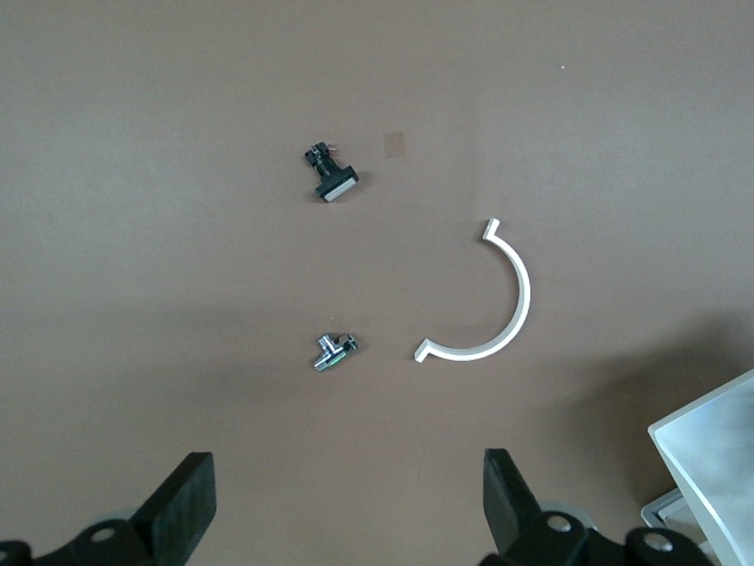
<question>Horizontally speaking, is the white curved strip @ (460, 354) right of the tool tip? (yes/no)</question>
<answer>Yes</answer>
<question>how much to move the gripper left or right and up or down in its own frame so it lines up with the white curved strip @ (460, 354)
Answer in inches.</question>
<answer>Right: 4.2 inches, down: 2.1 inches</answer>
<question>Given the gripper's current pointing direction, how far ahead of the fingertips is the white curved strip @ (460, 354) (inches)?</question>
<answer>Roughly 15.4 inches</answer>
